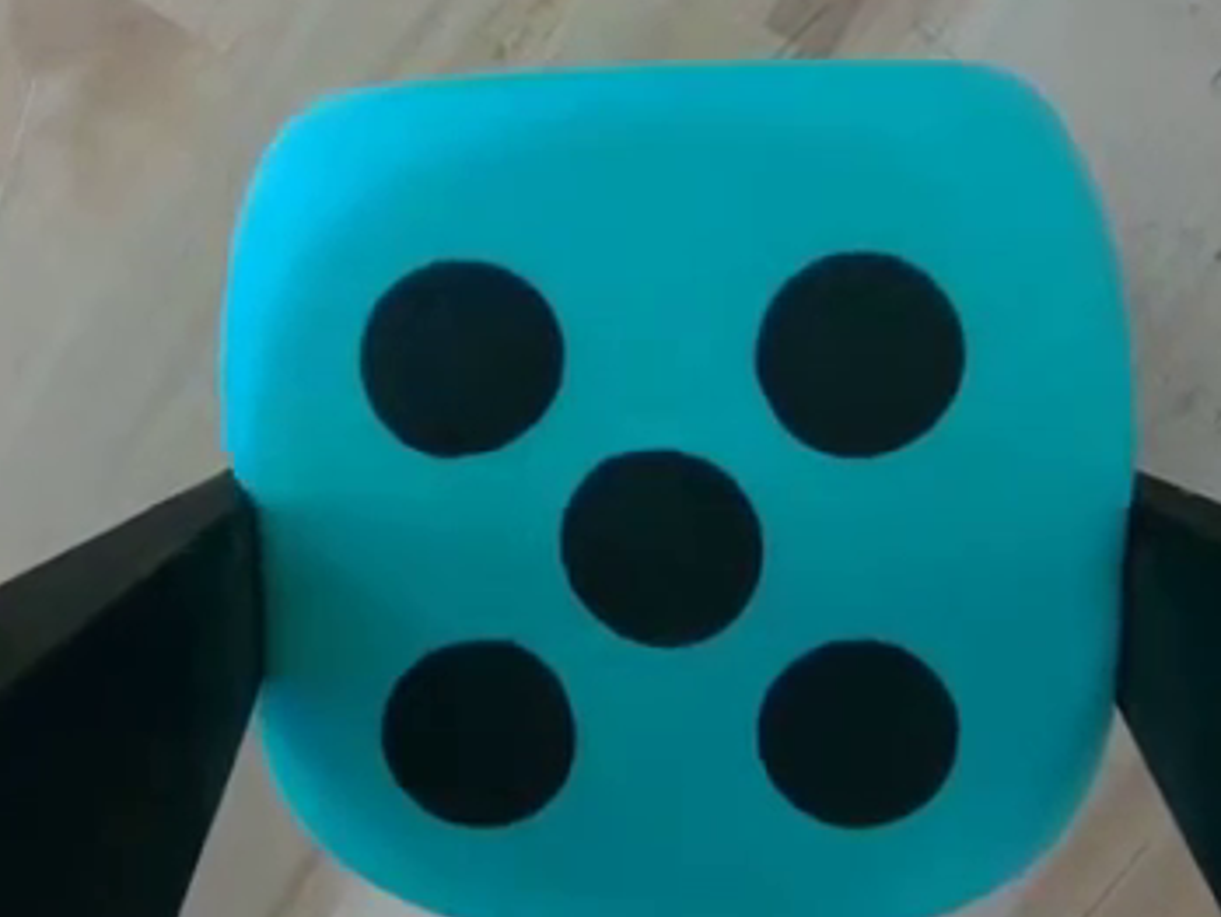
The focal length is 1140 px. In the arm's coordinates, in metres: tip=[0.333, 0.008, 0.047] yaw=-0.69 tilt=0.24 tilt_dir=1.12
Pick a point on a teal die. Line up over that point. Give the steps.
Teal die: at (673, 575)
Where the gripper would land: (684, 505)
Gap right in the image ≈ -0.001 m
Gap up in the image ≈ -0.002 m
Image right, in the arm's axes = (cos(yaw), sin(yaw)) = (cos(-0.69), sin(-0.69)) = (0.771, -0.637)
Image up, in the arm's axes = (-sin(yaw), cos(yaw)) = (0.637, 0.771)
Move = gap right * image right + gap up * image up = -0.001 * (0.771, -0.637) + (-0.002) * (0.637, 0.771) = (-0.002, -0.001) m
Target = tip + move = (0.333, 0.008) + (-0.002, -0.001) = (0.331, 0.007) m
Length of the move = sqrt((-0.002)^2 + (-0.001)^2) = 0.002 m
Already lined up (within 0.02 m)? 0.002 < 0.02, so yes
